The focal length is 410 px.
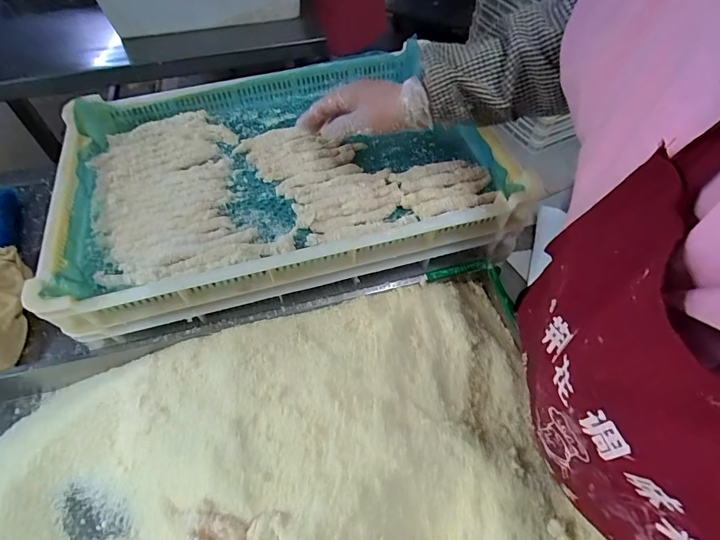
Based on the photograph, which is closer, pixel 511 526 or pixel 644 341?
pixel 644 341

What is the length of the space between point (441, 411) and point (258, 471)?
20.7cm

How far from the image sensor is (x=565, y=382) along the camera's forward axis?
25.3cm

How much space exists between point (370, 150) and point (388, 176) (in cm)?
7.2

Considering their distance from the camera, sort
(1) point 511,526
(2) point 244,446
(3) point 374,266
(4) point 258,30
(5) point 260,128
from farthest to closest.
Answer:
1. (4) point 258,30
2. (5) point 260,128
3. (3) point 374,266
4. (2) point 244,446
5. (1) point 511,526

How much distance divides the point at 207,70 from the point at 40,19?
0.604 m

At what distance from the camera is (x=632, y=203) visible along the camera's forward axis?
243 mm

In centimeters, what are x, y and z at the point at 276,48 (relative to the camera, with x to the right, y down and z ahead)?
(-20.5, -54.3, 100.5)

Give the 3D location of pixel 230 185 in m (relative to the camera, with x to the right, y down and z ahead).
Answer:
(-0.182, -0.118, 0.577)

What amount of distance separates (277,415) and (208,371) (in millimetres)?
99

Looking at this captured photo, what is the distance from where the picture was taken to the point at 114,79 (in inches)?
39.30

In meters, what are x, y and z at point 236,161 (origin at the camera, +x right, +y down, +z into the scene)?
(-0.183, -0.160, 0.607)

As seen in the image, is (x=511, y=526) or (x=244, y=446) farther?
(x=244, y=446)

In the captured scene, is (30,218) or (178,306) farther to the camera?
(30,218)

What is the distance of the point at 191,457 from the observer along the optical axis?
1.477ft

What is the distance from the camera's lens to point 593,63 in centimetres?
31.5

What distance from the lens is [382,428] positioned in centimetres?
43.3

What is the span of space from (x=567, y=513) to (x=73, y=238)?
0.638 meters

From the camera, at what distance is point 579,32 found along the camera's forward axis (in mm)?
340

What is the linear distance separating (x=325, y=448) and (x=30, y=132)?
139.9cm

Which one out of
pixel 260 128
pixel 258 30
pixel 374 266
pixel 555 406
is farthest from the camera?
pixel 258 30

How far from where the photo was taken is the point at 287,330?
50.9 centimetres

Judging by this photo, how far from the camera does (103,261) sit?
1.665 ft
